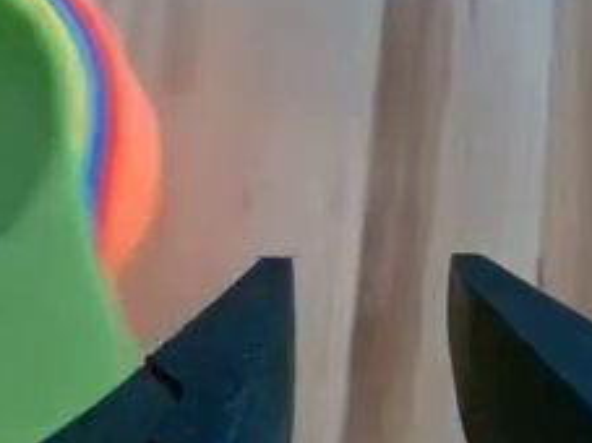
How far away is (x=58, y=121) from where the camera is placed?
0.519 ft

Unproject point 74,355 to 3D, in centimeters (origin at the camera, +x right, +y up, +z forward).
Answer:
(-3.9, -2.3, 15.2)

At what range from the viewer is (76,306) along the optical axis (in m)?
0.153

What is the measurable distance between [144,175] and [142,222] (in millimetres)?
12

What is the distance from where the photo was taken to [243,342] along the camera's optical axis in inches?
3.12

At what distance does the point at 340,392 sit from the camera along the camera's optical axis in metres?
0.209

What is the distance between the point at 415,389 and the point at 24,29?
0.122 meters

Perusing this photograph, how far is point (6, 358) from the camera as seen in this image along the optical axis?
0.152m

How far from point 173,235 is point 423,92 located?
0.245ft

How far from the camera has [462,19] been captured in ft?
0.724

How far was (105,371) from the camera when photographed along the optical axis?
152 mm

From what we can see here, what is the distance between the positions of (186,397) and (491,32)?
0.174 m

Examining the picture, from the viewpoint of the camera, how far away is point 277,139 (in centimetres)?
22.0

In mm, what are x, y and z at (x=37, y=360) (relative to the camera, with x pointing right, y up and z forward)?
(-46, -24, 152)

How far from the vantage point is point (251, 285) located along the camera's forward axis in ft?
0.311

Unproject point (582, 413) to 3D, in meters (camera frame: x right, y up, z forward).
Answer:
(0.023, -0.015, 0.068)

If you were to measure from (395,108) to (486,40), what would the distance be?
0.100 ft
